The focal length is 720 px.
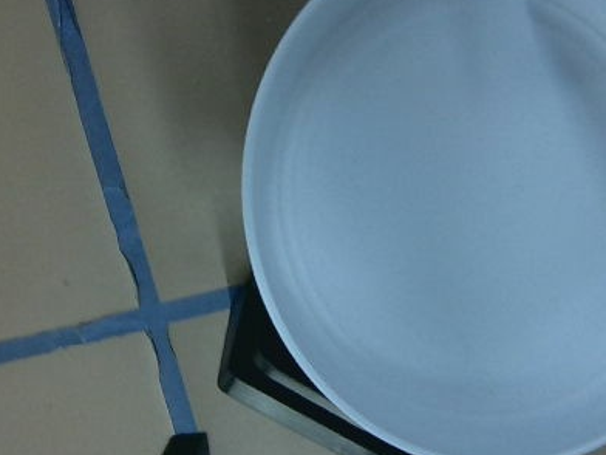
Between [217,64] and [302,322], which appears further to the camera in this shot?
[217,64]

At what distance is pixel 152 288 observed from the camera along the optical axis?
1.017ft

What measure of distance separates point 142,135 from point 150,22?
0.147ft

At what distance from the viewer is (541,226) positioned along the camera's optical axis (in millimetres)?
278

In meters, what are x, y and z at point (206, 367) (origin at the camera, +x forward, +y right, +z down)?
(0.320, -0.041, 0.060)

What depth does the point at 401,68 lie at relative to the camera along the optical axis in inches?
10.35

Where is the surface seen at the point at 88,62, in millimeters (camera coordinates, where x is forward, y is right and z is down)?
(285, -83, -65)

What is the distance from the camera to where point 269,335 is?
262 millimetres

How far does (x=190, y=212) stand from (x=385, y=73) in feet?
0.328

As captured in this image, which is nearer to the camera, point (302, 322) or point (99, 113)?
point (302, 322)

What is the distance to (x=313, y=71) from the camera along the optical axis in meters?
0.253

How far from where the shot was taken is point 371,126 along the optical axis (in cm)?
26.7

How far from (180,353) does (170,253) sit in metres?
0.045

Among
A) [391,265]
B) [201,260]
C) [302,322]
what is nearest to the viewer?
[302,322]

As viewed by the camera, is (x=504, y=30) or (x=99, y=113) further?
(x=99, y=113)

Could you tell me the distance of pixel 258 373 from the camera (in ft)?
0.852

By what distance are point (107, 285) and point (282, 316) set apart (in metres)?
0.101

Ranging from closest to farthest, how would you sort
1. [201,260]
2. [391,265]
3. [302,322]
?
[302,322] → [391,265] → [201,260]

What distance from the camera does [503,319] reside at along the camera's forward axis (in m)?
0.282

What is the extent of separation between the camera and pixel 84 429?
1.061 feet

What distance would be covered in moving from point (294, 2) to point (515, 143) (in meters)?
0.104

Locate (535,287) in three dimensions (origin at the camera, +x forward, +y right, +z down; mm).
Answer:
(281, 93, 24)

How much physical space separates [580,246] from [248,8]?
0.163 m
